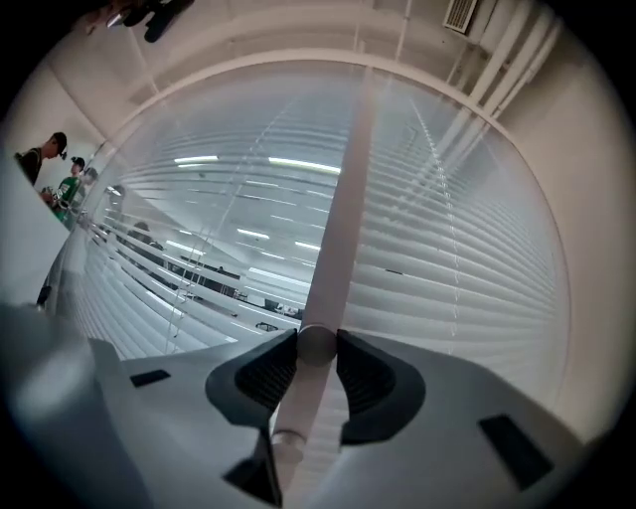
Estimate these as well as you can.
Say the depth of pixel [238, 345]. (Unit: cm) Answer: Depth: 7 centimetres.
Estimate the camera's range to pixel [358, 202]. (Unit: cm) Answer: Its depth is about 14 centimetres.
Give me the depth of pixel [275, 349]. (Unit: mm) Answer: Roughly 77 millimetres.
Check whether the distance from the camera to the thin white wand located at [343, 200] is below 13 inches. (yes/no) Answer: Yes
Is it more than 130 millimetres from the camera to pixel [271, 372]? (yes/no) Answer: No
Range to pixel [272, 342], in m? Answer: 0.08 metres, roughly.
